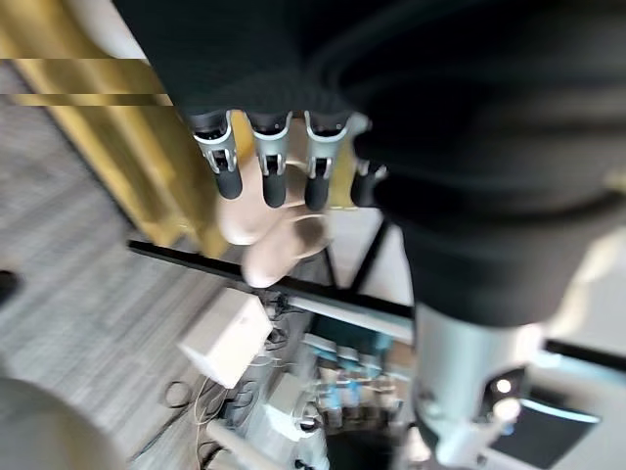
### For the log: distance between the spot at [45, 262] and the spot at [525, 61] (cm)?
84.8

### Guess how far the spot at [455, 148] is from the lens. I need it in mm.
46

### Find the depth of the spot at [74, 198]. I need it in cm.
66.9

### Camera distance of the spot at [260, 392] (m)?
1.421

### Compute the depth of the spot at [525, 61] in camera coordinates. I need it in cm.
4.8

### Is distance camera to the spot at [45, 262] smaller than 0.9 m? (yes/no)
yes

